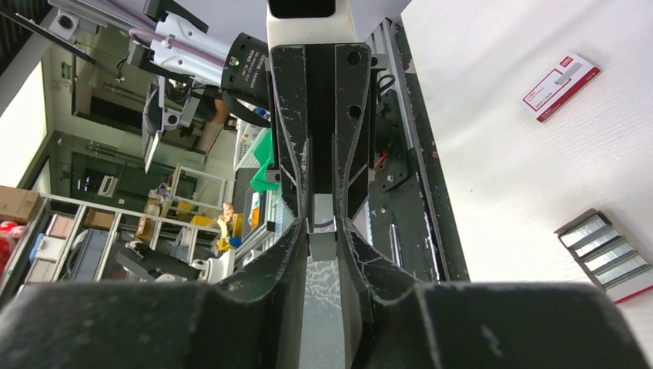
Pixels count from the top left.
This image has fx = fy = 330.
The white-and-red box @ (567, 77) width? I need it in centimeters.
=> 4
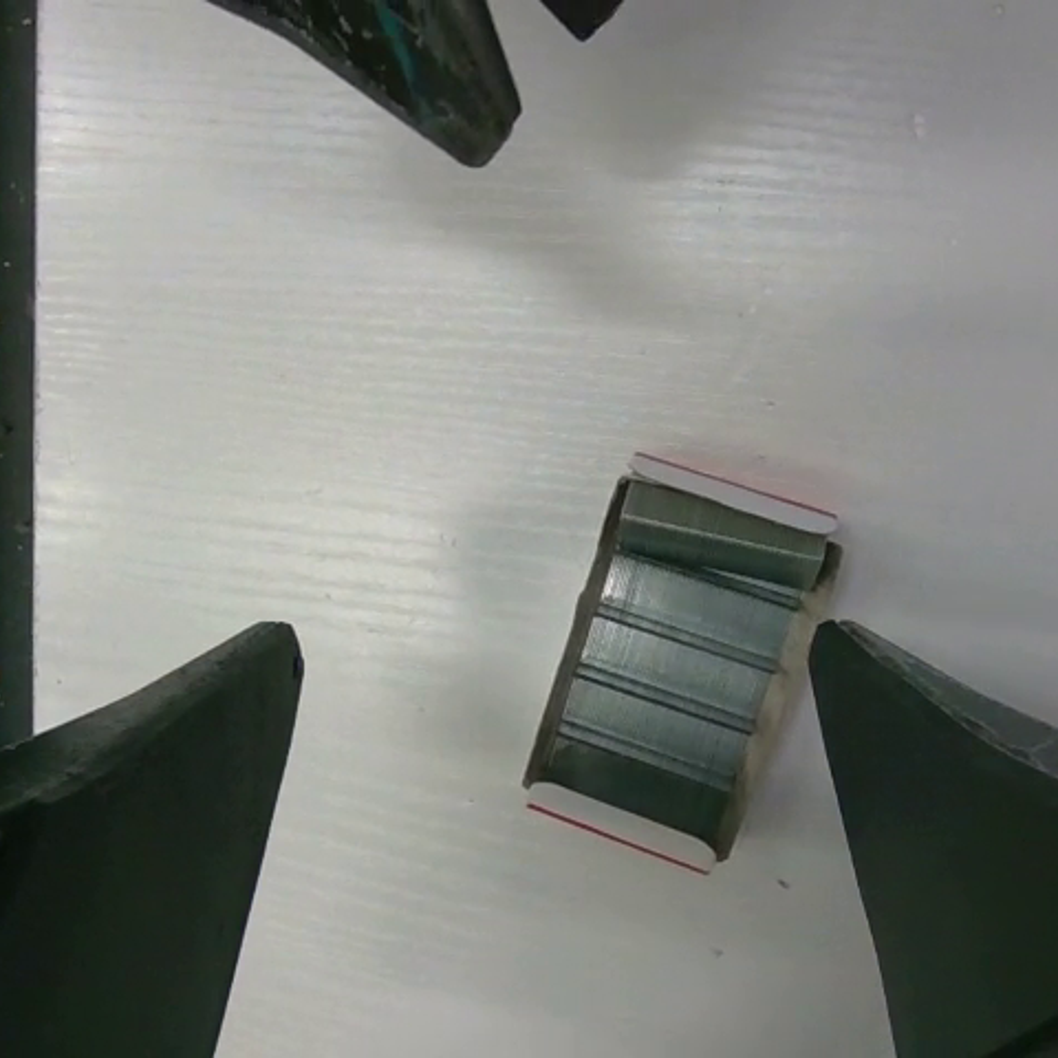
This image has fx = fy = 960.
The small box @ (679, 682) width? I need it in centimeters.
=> 4
